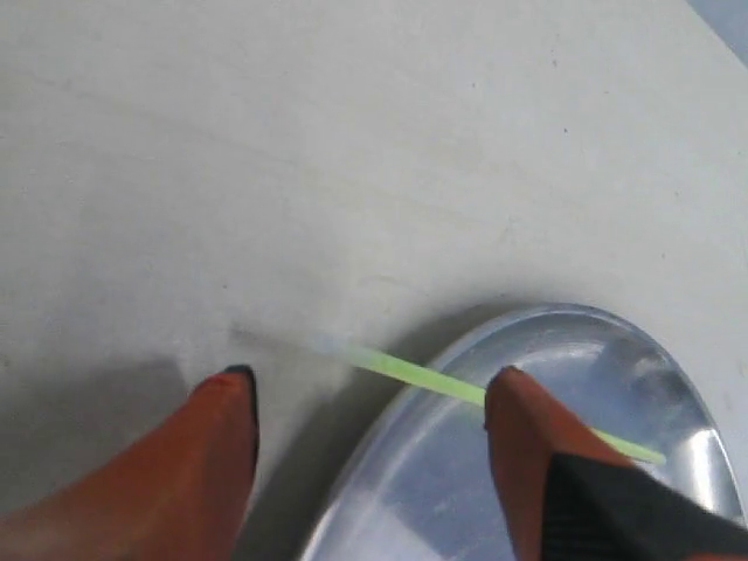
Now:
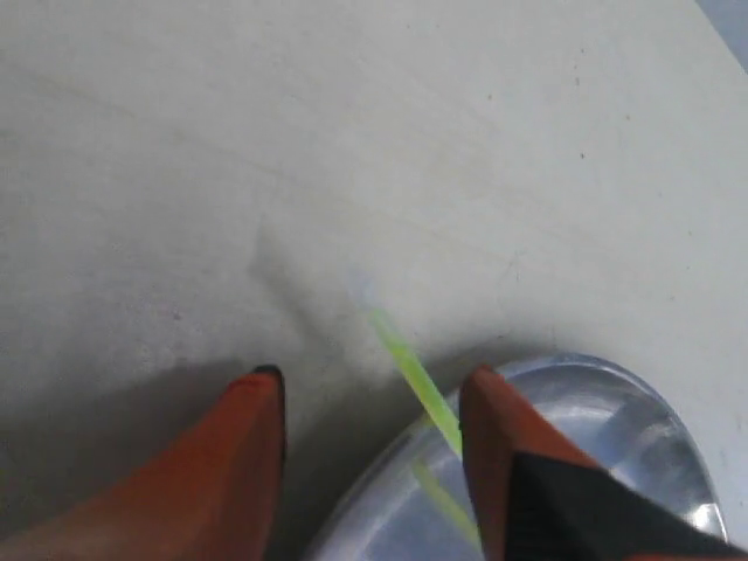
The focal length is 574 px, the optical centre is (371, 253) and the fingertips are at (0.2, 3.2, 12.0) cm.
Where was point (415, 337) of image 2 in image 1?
[421, 297]
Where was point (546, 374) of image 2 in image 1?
[541, 322]
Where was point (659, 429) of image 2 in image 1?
[649, 363]
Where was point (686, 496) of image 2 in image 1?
[686, 428]
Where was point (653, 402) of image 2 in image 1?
[644, 343]
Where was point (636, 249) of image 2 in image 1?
[627, 211]
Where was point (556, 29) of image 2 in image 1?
[532, 20]
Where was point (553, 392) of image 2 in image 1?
[548, 336]
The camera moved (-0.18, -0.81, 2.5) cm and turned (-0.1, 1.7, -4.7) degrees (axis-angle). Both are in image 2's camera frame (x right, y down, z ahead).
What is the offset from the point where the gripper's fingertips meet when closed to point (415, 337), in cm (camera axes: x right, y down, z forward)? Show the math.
Match in image 1: (421, 297)
Lens distortion: small
Without the rotation = (421, 297) rotated by (0.1, -1.7, 4.7) degrees = (400, 299)
Shift in y = 299 − 337 = -38 px
Pixels from centre = 299 − 253 = 46 px
Depth = (focal length × move down − pixels from centre × move ahead) ÷ shift = (574 × (-0.81) − 46 × 2.5) ÷ (-38) = (-464.94 − 115) ÷ (-38) = -579.94 ÷ (-38) = 15.3 cm
Right of the camera = (x − centre x) × depth ÷ focal length = (415 − 371) × 15.3 ÷ 574 = 1.2 cm
Down from the camera = (y − centre y) × depth ÷ focal length = (337 − 253) × 15.3 ÷ 574 = 2.2 cm
Offset = (right, down, depth) − fingertips = (1.2, 2.2, 15.3) − (0.2, 3.2, 12.0) = (1.0, -1.0, 3.3) cm
Is that point where the fingertips would close? no
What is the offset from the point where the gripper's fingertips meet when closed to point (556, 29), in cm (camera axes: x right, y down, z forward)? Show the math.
Match in image 1: (532, 20)
Lens distortion: small
Without the rotation = (532, 20) rotated by (0.1, -1.7, 4.7) degrees = (532, 34)
Shift in x = 532 − 556 = -24 px
Pixels from centre = 532 − 371 = 161 px
Depth = (focal length × move right − pixels from centre × move ahead) ÷ shift = (574 × (-0.18) − 161 × 2.5) ÷ (-24) = (-103.32 − 402.5) ÷ (-24) = -505.82 ÷ (-24) = 21.1 cm
Right of the camera = (x − centre x) × depth ÷ focal length = (556 − 371) × 21.1 ÷ 574 = 6.8 cm
Down from the camera = (y − centre y) × depth ÷ focal length = (29 − 253) × 21.1 ÷ 574 = -8.2 cm
Offset = (right, down, depth) − fingertips = (6.8, -8.2, 21.1) − (0.2, 3.2, 12.0) = (6.6, -11.4, 9.1) cm
Is that point where the fingertips would close? no
